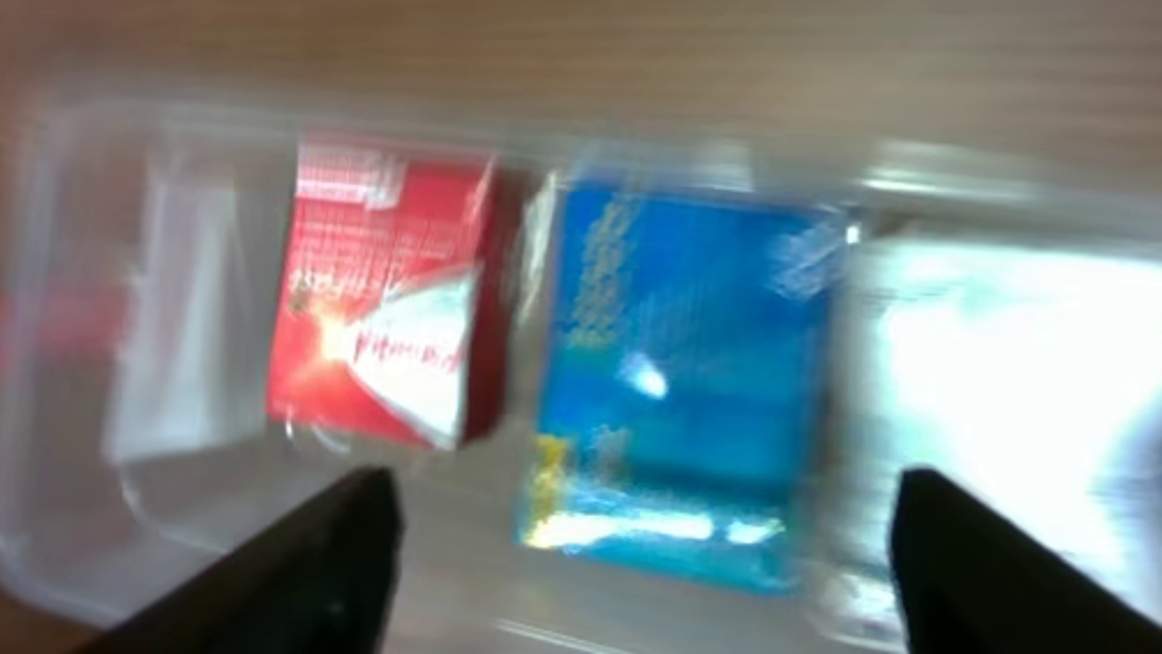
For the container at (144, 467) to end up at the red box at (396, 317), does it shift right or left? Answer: right
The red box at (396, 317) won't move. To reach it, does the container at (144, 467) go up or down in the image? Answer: up
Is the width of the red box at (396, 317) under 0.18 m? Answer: yep
